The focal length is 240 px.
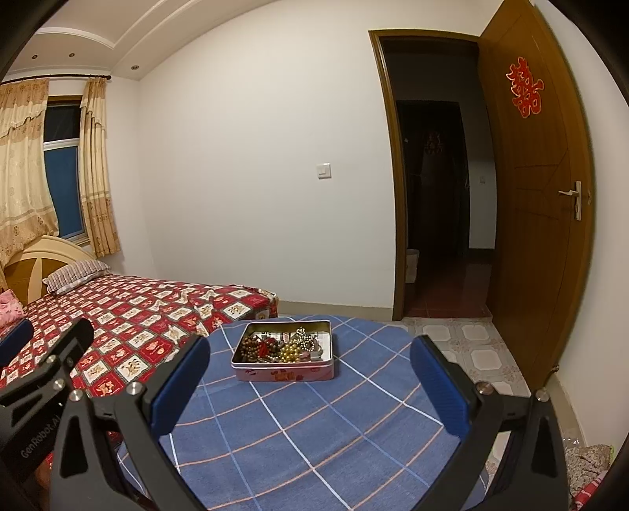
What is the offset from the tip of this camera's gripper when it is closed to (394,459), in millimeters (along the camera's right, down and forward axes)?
(119, 227, 108)

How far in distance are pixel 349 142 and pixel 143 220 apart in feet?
7.396

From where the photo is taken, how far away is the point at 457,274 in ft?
7.542

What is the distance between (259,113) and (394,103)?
3.123 ft

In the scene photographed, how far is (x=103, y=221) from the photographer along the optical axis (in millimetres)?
1627

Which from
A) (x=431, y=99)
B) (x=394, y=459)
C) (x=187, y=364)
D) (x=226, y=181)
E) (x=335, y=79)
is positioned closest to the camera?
(x=187, y=364)

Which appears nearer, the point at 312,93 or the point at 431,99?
the point at 312,93

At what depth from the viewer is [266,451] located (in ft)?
0.916

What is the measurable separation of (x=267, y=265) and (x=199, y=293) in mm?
946

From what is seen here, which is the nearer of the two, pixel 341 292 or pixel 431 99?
pixel 341 292

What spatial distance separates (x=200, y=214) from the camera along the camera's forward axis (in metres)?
1.908

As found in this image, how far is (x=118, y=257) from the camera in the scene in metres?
1.906

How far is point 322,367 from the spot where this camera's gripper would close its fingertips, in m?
0.323

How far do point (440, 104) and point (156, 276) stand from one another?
408.9 cm

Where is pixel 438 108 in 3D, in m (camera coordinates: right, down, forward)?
(1.676, -2.039, 2.231)

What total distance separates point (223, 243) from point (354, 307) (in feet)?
3.817

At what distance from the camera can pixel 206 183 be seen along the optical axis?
70.69 inches

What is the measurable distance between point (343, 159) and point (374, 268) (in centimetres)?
74.6

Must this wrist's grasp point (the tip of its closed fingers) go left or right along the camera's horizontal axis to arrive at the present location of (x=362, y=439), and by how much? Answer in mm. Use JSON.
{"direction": "right", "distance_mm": 81}

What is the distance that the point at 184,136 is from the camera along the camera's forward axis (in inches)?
68.17

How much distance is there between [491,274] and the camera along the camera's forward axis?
1.539 meters

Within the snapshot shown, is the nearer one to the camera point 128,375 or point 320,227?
point 128,375

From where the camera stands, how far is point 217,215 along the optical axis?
6.077 ft

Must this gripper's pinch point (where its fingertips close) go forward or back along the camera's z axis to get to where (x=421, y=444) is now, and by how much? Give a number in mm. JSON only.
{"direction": "forward", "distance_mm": 119}

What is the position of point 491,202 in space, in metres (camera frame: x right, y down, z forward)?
(2.427, -0.868, 2.389)

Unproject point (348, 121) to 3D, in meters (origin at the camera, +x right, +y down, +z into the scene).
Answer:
(0.260, -0.937, 1.315)

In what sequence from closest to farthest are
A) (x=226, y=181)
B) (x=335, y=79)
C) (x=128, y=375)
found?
(x=128, y=375), (x=335, y=79), (x=226, y=181)
